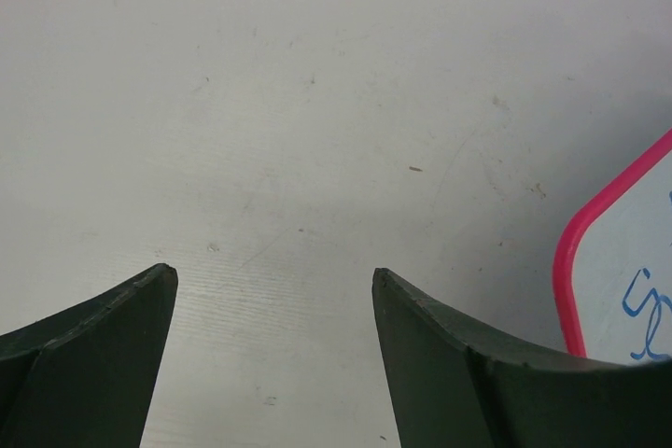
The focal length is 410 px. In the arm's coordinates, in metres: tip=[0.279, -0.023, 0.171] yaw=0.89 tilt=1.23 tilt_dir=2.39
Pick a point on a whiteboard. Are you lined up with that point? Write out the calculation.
Whiteboard: at (618, 261)
Going straight down, the gripper lands at: (238, 322)
Error right in the picture ~ 0.156 m
Error up in the picture ~ 0.013 m
Picture right, in the arm's axes = (cos(yaw), sin(yaw)) = (cos(0.89), sin(0.89)) = (0.629, 0.777)
Picture up, in the arm's axes = (-sin(yaw), cos(yaw)) = (-0.777, 0.629)
Move = error right * picture right + error up * picture up = 0.156 * (0.629, 0.777) + 0.013 * (-0.777, 0.629) = (0.088, 0.129) m
Goal = tip + move = (0.279, -0.023) + (0.088, 0.129) = (0.367, 0.106) m
Length of the move = sqrt(0.088**2 + 0.129**2) = 0.156 m
Lined up (within 0.02 m)? 0.156 >= 0.02, so no
